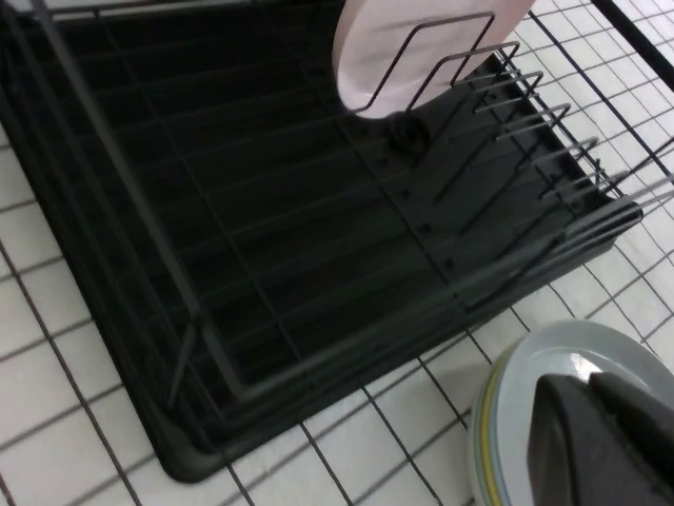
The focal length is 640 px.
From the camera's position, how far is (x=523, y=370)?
15.57 inches

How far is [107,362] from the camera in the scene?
32.8 cm

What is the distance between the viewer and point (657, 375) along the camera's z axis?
416 mm

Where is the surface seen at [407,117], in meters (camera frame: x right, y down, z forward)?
(0.058, -0.109, 0.483)

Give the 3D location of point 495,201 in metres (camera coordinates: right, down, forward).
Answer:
(0.125, -0.045, 0.485)

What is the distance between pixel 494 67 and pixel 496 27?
12.0 cm

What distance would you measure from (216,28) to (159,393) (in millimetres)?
267

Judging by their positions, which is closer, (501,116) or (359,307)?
(359,307)

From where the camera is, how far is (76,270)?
1.105 feet

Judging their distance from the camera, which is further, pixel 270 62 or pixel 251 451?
pixel 270 62

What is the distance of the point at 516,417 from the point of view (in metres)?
0.38

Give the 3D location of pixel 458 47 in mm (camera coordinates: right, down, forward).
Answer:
(89, -148, 446)

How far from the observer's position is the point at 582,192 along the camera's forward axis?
1.701 ft

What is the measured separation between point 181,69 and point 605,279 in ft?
1.19

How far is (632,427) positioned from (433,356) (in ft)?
1.06

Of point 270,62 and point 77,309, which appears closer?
point 77,309

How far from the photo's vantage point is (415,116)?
49.1 cm

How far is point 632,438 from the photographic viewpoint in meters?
0.09

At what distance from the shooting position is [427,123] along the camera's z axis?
1.622 feet

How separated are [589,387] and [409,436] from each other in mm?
283

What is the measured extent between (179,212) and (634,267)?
386 mm
